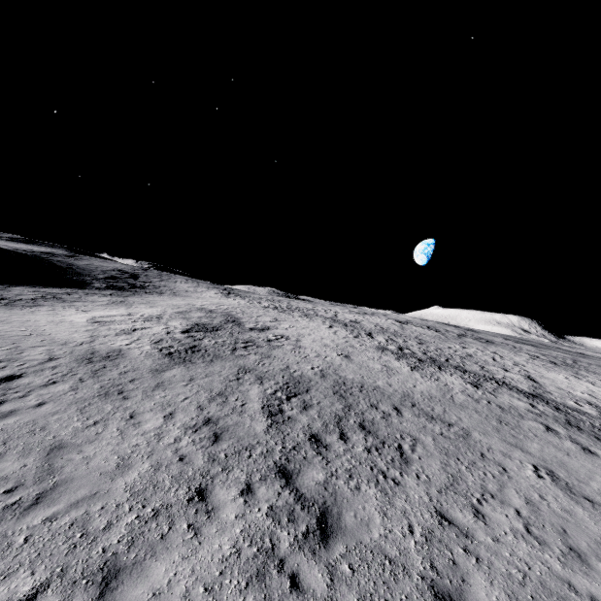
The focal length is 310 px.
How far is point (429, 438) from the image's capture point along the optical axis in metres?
11.3

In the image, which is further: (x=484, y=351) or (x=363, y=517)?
(x=484, y=351)

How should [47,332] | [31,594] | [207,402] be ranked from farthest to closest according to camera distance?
[47,332] > [207,402] > [31,594]

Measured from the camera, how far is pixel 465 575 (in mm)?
6091

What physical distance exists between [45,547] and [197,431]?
4.30 m

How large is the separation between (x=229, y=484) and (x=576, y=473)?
1138cm

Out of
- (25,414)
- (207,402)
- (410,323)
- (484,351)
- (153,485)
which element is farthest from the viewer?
(410,323)

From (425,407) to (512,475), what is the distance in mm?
4645

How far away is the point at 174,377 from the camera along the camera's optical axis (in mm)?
13284

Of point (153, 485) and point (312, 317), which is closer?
point (153, 485)

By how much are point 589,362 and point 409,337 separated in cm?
2587

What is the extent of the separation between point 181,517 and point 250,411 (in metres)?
4.94

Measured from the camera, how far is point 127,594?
4924mm

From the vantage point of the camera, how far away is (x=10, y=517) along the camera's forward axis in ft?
19.3

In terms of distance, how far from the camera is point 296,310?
163ft

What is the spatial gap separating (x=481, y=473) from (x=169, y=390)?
11.0 meters

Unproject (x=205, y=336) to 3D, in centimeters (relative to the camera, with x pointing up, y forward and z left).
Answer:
(-250, 2131, 649)

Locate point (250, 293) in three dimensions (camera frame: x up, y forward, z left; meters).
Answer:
(1.50, 76.64, 12.39)

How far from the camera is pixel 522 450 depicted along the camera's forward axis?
37.3ft

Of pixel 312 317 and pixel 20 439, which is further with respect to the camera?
pixel 312 317

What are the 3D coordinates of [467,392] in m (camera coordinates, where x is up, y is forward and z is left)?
(-5.19, 17.27, -9.33)

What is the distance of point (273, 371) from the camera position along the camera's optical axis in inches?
629

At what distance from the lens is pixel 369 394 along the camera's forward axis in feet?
48.5
